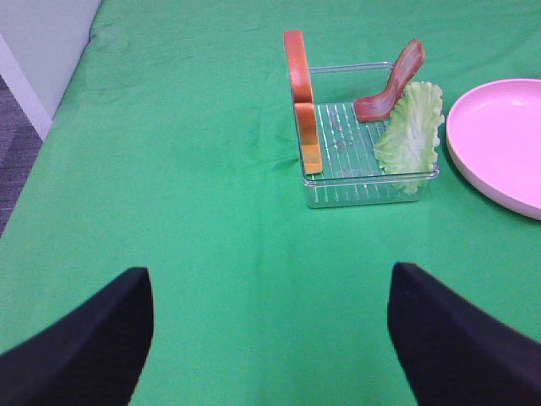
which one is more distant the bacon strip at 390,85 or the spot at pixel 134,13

The spot at pixel 134,13

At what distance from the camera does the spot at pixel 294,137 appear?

51.8 centimetres

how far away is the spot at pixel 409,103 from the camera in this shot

46.3 centimetres

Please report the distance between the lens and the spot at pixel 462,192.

45.0 centimetres

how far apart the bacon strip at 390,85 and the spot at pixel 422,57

5.8 centimetres

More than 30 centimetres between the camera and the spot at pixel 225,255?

Yep

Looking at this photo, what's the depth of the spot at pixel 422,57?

46.2 centimetres

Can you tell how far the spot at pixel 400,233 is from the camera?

42.0 centimetres

